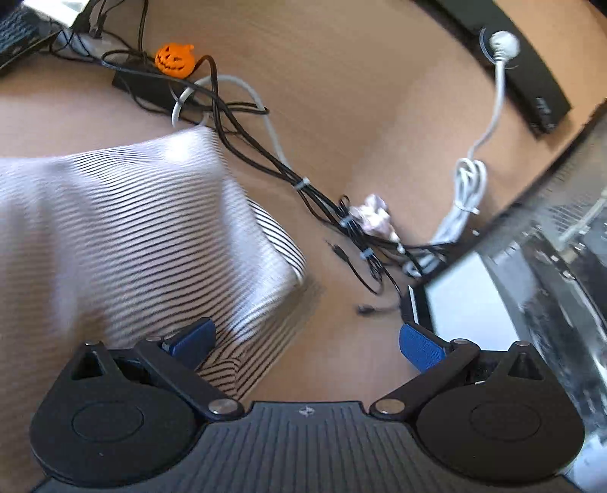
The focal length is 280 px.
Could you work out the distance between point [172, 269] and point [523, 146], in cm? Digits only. 42.6
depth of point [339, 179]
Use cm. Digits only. 36.5
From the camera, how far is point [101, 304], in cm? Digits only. 10.4
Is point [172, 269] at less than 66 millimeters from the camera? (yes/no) no
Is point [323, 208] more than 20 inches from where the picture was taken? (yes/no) no
